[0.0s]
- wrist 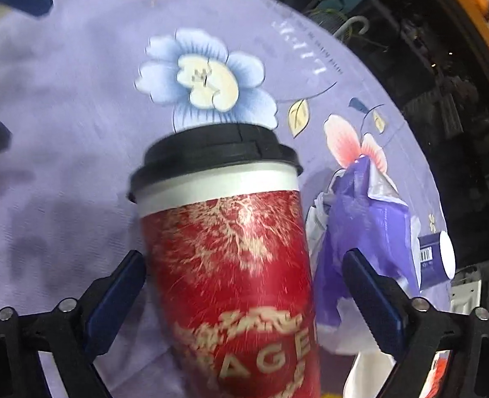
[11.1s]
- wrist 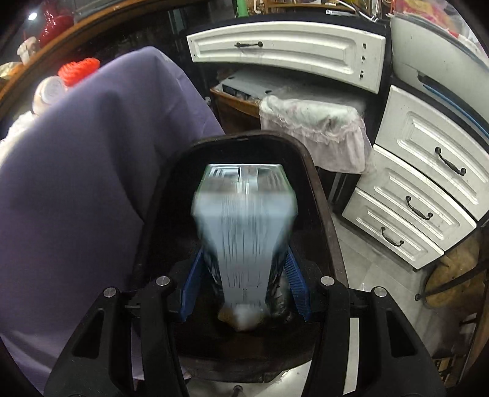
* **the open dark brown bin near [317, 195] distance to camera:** 7.5 inches
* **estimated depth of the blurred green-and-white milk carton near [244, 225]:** 3.1 inches
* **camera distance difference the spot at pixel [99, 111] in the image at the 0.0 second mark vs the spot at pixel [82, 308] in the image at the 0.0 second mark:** 3.5 inches
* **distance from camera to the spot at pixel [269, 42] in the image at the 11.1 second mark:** 15.6 inches
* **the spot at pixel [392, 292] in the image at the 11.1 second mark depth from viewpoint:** 19.4 inches
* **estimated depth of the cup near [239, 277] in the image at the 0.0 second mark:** 4.0 inches
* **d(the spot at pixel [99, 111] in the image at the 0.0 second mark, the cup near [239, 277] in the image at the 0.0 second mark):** 6.1 inches
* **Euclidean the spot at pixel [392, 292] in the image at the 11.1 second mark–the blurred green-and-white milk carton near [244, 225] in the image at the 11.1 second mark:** 31.4 inches
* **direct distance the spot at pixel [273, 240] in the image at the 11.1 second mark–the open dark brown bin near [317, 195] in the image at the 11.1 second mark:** 5.0 inches
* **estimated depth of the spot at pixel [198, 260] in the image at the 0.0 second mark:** 4.0 inches
